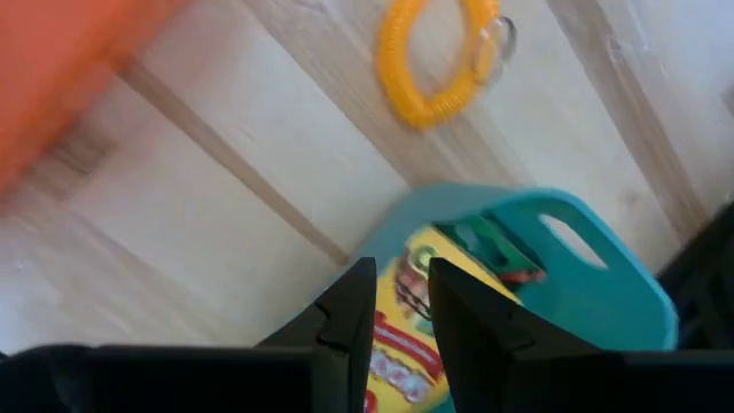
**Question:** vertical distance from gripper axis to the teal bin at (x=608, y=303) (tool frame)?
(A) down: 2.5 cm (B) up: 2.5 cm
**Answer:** A

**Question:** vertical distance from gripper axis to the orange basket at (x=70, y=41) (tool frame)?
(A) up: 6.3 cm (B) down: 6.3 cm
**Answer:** A

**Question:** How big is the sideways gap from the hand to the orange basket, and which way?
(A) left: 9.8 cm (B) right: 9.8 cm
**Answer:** A

